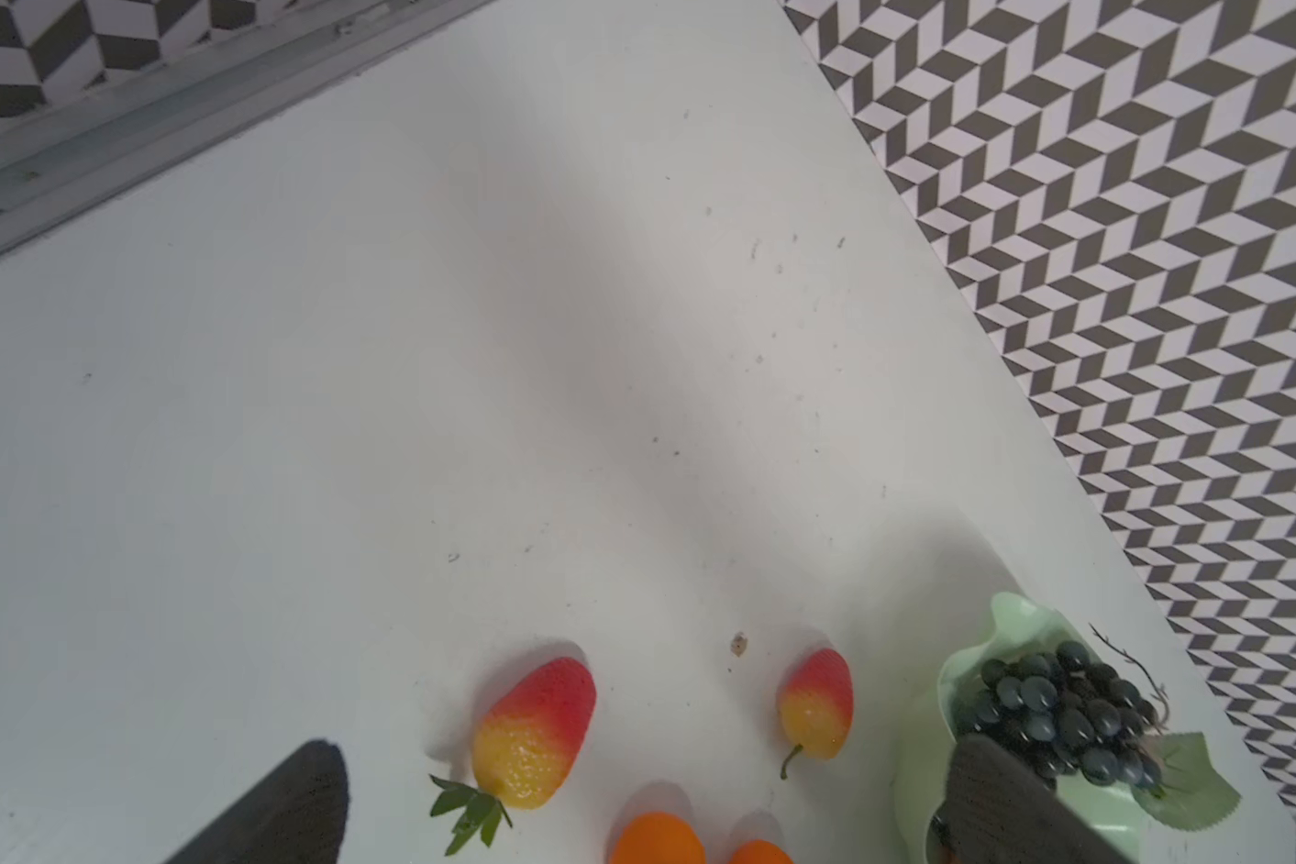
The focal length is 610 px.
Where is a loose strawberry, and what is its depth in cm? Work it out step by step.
Pixel: (532, 731)
Opposite edges: (476, 727), (554, 792)
Size in the image = sqrt((554 - 476)^2 + (792 - 727)^2) = 102 px
Actual size ≈ 4.0 cm
Depth = focal length * actual size / size in the image = 610 * 4.0 / 102 = 23.9 cm
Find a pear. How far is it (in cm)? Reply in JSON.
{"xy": [817, 703], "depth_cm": 32.1}
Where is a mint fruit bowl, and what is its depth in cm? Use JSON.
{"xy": [1017, 631], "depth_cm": 38.3}
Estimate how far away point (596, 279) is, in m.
0.343
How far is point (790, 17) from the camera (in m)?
0.500
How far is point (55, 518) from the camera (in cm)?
20.5
